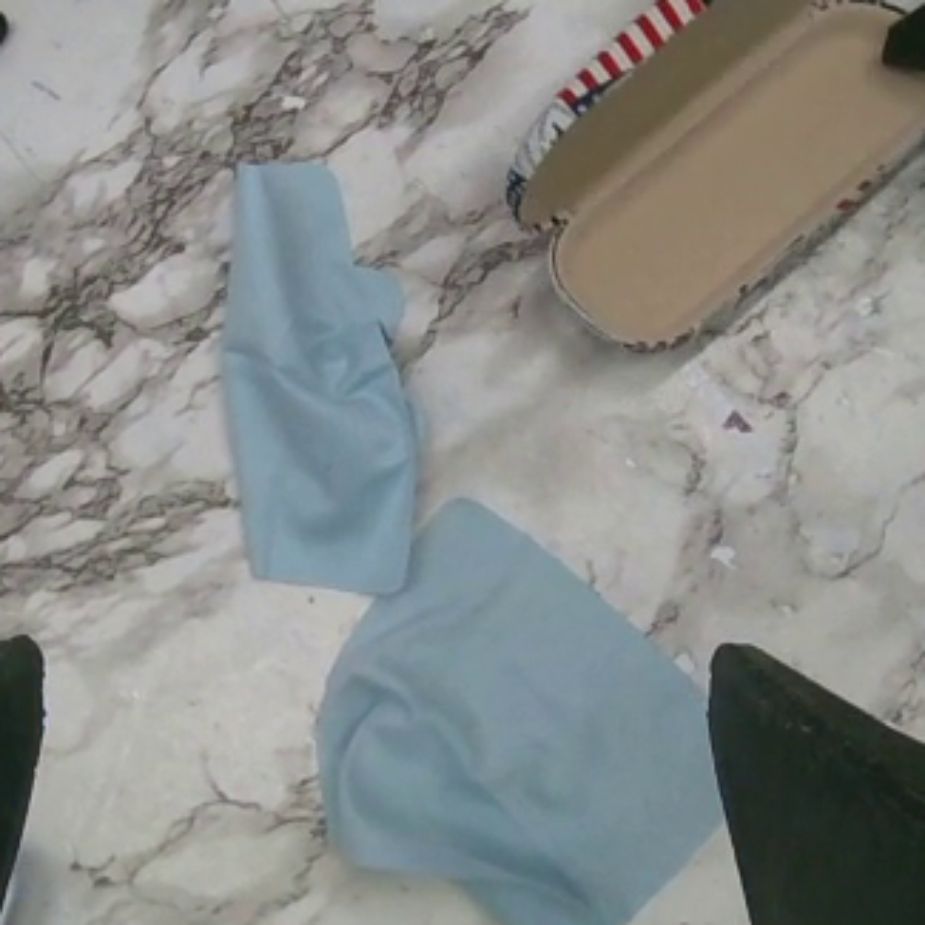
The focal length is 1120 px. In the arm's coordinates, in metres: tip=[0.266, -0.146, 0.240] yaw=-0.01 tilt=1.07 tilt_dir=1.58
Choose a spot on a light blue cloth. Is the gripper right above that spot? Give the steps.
Light blue cloth: pixel (513, 741)
Where the gripper would land: (429, 715)
Gap right in the picture ≈ 0.027 m
Gap up in the picture ≈ -0.009 m
Picture right, in the arm's axes = (cos(yaw), sin(yaw)) = (cos(-0.01), sin(-0.01)) = (1.000, -0.010)
Picture up, in the arm's axes = (-sin(yaw), cos(yaw)) = (0.010, 1.000)
Move = gap right × picture right + gap up × picture up = 0.027 × (1.000, -0.010) + (-0.009) × (0.010, 1.000) = (0.027, -0.009) m
Goal = tip + move = (0.266, -0.146) + (0.027, -0.009) = (0.293, -0.155) m
Distance to move = √(0.027² + (-0.009)²) = 0.028 m
Lined up (within 0.02 m)? 0.028 ≥ 0.02, so no
